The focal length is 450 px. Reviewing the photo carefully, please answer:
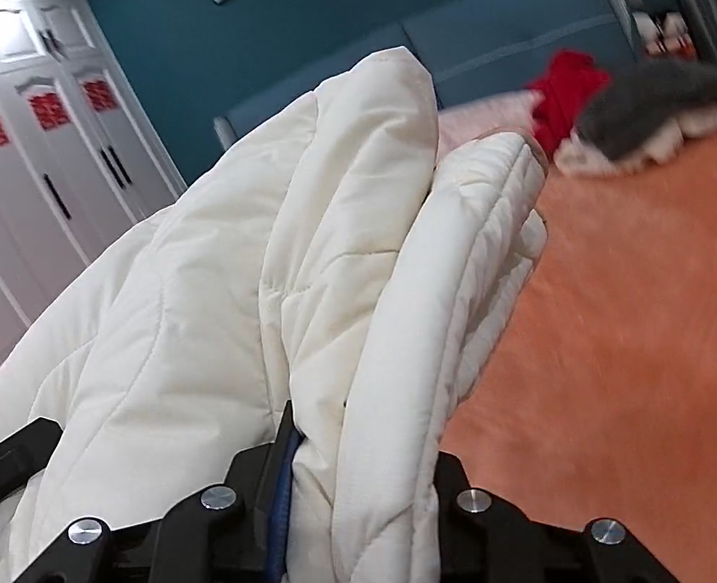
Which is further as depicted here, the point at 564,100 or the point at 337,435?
the point at 564,100

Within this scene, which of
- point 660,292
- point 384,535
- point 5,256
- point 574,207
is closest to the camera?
point 384,535

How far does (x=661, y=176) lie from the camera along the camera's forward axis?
83.3 cm

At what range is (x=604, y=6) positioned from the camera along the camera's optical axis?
1387mm

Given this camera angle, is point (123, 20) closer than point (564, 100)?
No

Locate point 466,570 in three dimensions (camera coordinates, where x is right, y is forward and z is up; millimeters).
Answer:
(20, 67, -50)

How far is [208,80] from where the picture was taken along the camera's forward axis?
78.10 inches

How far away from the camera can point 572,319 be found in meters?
0.616

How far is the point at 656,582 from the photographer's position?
5.2cm

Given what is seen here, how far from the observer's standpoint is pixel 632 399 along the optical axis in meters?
0.441

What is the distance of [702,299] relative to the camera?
1.624 feet

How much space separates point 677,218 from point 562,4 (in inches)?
52.35

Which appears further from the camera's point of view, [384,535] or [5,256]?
[5,256]

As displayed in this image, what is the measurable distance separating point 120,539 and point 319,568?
4.1cm

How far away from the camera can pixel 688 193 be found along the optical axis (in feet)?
2.377

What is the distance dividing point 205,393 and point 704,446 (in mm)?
466

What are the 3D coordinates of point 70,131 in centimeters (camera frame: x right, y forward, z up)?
(-131.0, 164.9, 74.0)

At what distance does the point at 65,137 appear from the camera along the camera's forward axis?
1610 mm

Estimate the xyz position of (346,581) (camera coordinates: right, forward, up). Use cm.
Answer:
(-0.2, 7.7, -5.8)

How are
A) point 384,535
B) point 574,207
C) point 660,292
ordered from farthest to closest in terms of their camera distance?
1. point 574,207
2. point 660,292
3. point 384,535

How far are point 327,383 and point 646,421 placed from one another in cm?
45.7

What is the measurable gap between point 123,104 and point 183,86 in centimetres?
36.6

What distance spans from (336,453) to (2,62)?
2222 millimetres
